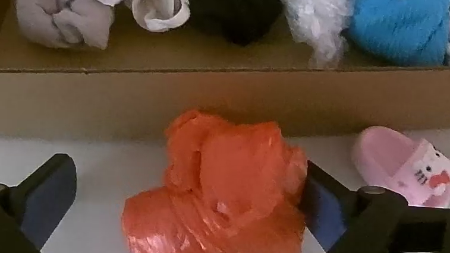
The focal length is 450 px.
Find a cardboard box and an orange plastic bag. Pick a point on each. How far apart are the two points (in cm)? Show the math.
Cardboard box: at (0, 84), depth ≈ 14.4 cm
Orange plastic bag: at (228, 199), depth ≈ 12.8 cm
Gap in the image plane ≈ 8.4 cm
Depth gap = 14.4 − 12.8 = 1.6 cm
Distance = √(gap in the image plane² + depth gap²) = √(8.4² + 1.6²) = 8.6 cm
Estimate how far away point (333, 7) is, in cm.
18.0
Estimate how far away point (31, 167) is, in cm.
16.8
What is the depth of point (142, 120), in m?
0.162
